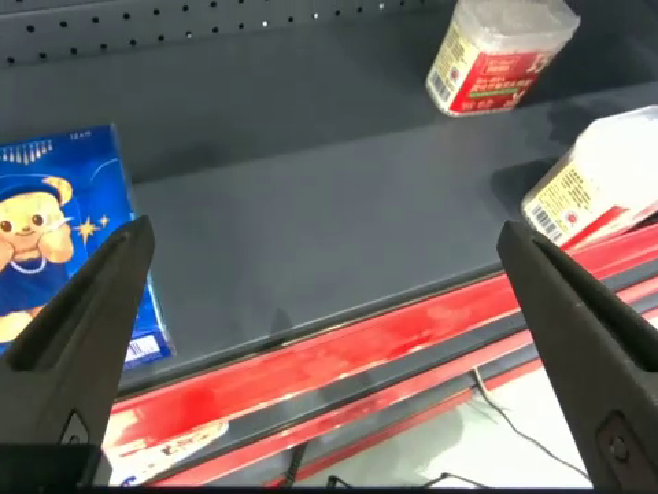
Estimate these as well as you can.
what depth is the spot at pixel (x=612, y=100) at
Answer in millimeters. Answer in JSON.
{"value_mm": 467}

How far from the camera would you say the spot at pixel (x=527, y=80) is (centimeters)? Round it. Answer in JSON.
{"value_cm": 40}

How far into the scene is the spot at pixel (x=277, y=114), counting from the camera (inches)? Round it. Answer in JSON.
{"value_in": 15}

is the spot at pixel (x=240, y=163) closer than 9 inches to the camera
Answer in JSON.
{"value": false}

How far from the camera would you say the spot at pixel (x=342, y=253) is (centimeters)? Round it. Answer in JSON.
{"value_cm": 32}

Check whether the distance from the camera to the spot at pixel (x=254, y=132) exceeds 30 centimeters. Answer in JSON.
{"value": true}

